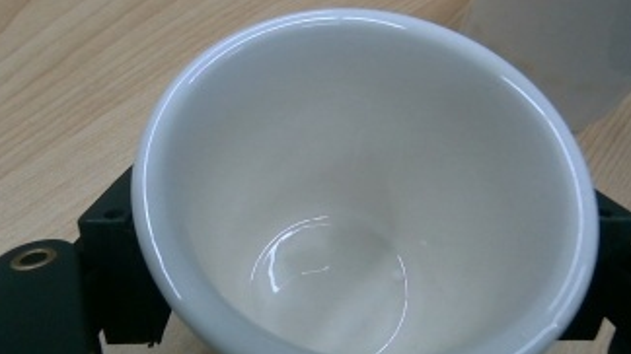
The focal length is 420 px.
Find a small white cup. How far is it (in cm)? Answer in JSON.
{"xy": [365, 209], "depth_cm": 11.6}
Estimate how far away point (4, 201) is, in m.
0.129
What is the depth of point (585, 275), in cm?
6.8
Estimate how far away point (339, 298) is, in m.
0.105
